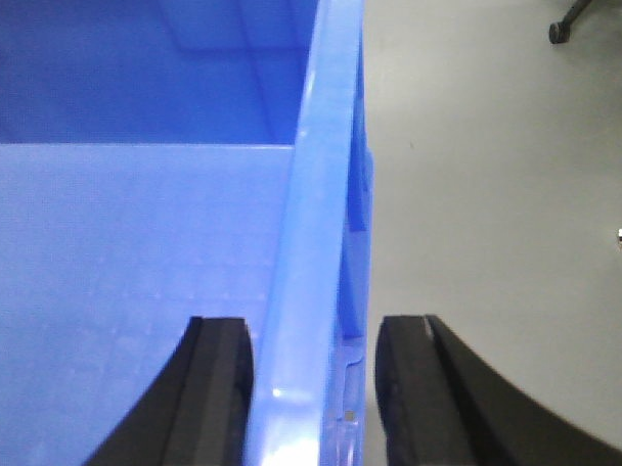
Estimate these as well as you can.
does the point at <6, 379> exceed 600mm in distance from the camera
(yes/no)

No.

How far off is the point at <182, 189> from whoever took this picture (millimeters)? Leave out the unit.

340

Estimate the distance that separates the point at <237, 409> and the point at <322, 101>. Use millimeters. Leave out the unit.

98

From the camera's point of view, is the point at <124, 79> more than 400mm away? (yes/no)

No.

